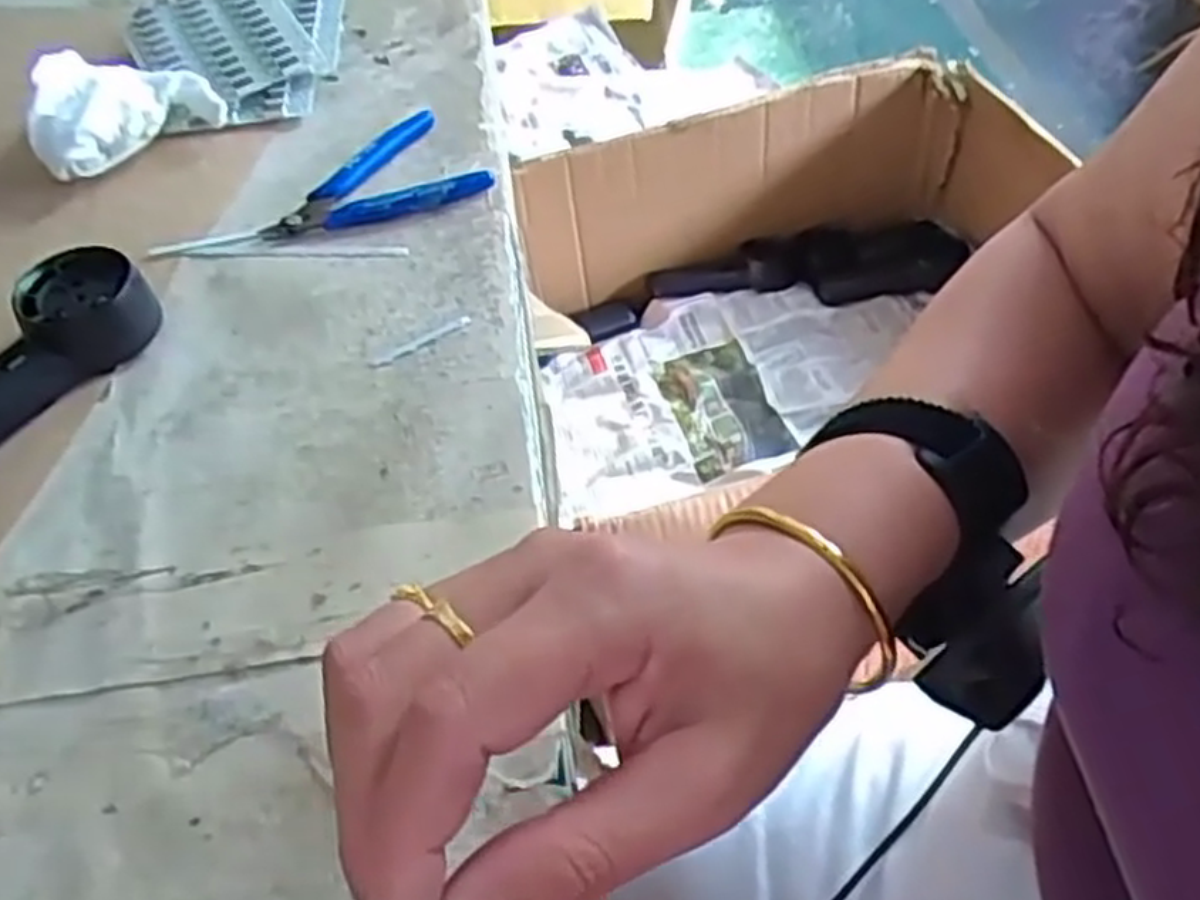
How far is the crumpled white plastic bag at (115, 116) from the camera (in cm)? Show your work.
Edges: (26, 116), (227, 116)
Actual size across the line of sight ≈ 11.7 cm
Apparent size = 227 - 26 = 201 px
Focal length ≈ 1050 px
Depth = focal length × actual size / apparent size = 1050 × 11.7 / 201 = 61.1 cm
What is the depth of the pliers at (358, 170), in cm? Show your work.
Edges: (281, 238), (479, 170)
Actual size across the line of sight ≈ 11.3 cm
Apparent size = √((479 - 281)² + (238 - 170)²) = 209 px
Depth = focal length × actual size / apparent size = 1050 × 11.3 / 209 = 56.8 cm
